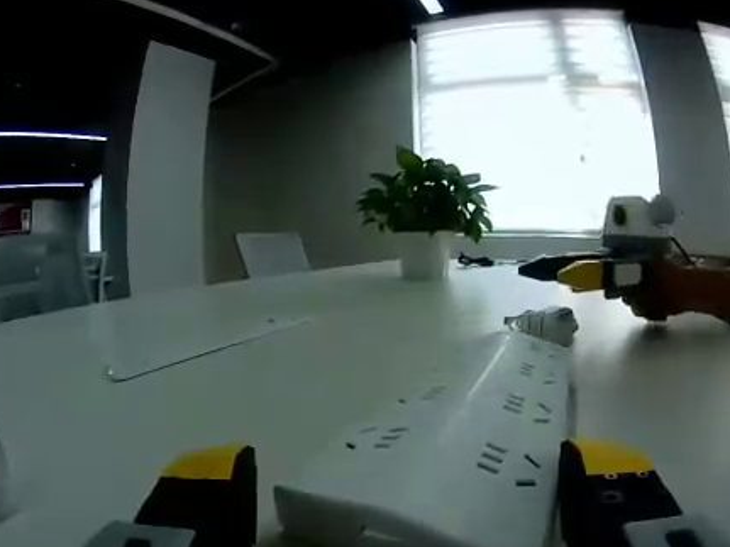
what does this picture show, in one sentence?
a gripper's view of a white power strip on a pale table, with a potted plant and a bright window in the background.
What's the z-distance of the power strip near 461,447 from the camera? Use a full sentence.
The power strip near 461,447 lies at roughly 0.11 m from the camera.
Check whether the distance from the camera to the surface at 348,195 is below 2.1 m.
no
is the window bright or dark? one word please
bright
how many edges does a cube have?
twelve edges
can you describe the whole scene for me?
a white power strip lies on a big pale table, between two black and yellow gripper fingers at the bottom of the view. farther back there's a leafy green plant in a white pot, and another gripper-like device with black and yellow tips comes in from the right. behind the table are a light-coloured chair, a grey wall and bright windows with blinds.
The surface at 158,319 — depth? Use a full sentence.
From the viewpoint of this photo, the surface at 158,319 is 0.49 m away.
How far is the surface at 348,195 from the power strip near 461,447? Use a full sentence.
The Euclidean distance from the surface at 348,195 to the power strip near 461,447 measures 2.84 m.
